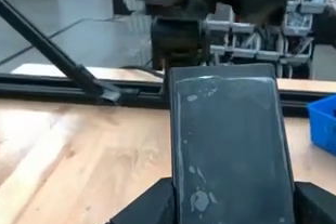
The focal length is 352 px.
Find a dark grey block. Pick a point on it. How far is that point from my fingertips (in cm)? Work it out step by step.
Where the fingertips would meet: at (232, 193), depth ≈ 10.9 cm
Dark grey block: at (229, 162), depth ≈ 9.8 cm
Ahead = object depth - fingertip depth = 9.8 - 10.9 = -1.1 cm
Right of the fingertips ≈ -0.2 cm
Down from the fingertips ≈ -1.0 cm
Total distance = sqrt(ahead^2 + right^2 + down^2) = sqrt((-1.1)^2 + (-0.2)^2 + (-1.0)^2) = 1.5 cm
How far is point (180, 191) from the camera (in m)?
0.095
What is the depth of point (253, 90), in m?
0.106
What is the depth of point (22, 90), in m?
0.596
